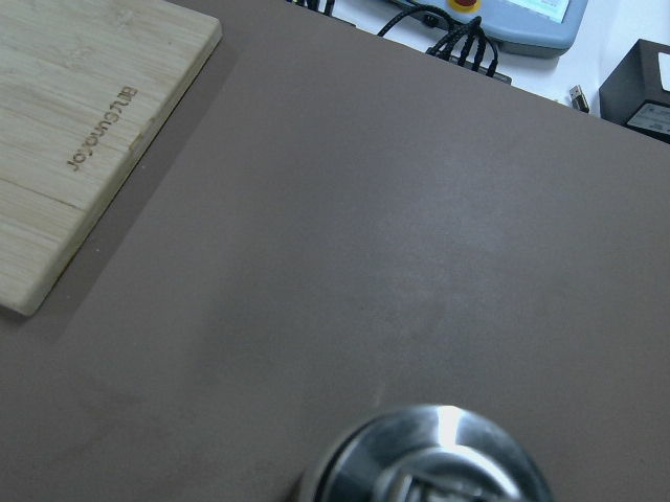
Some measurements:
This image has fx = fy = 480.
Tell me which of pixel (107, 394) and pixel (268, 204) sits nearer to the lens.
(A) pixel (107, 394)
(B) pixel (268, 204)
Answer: A
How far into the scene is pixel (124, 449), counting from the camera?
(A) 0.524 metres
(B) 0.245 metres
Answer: B
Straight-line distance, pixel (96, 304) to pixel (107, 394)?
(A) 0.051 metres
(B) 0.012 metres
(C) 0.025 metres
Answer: A
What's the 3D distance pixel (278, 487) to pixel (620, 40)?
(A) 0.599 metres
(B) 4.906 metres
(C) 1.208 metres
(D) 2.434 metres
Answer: A
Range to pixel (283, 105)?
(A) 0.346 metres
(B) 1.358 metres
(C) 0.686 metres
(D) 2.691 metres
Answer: A
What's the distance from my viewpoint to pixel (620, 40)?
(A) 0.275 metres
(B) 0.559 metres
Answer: B
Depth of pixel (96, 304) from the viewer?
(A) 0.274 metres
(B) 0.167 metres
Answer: A
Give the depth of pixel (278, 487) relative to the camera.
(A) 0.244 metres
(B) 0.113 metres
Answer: A
